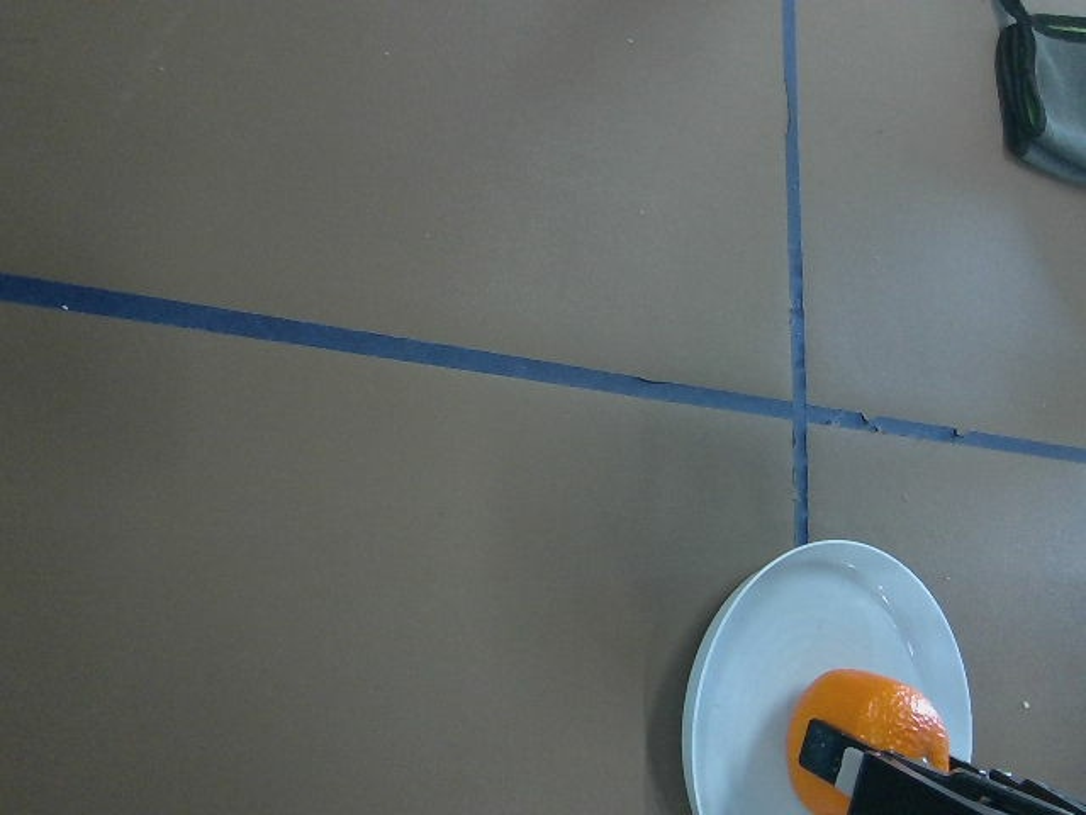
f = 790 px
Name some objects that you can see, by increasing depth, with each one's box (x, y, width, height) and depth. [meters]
white plate: [682, 540, 290, 275]; 0.416 m
gray fabric pouch: [996, 0, 90, 183]; 0.579 m

